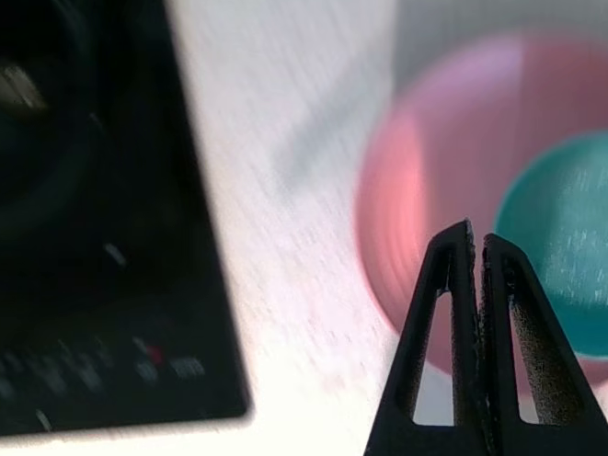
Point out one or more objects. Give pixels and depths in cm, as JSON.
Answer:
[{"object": "plate", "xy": [430, 164], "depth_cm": 34.0}]

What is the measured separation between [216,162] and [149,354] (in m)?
0.14

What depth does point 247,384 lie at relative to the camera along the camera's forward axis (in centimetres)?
40.5

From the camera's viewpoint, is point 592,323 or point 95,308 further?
point 95,308

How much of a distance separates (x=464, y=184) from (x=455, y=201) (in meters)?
0.01

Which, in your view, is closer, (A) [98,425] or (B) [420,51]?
(B) [420,51]

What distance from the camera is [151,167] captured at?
15.90 inches

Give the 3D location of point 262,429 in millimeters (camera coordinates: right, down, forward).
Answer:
(-27, 137, 408)

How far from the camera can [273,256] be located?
0.39 m

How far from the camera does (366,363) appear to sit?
1.230ft

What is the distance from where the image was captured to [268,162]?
0.38 m

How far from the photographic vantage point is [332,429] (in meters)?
0.39

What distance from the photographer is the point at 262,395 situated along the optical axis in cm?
40.5

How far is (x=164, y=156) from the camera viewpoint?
0.40 metres

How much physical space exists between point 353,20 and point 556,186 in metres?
0.15

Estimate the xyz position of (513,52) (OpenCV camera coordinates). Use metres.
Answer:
(0.110, -0.092, 0.307)

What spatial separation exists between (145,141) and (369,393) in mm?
212
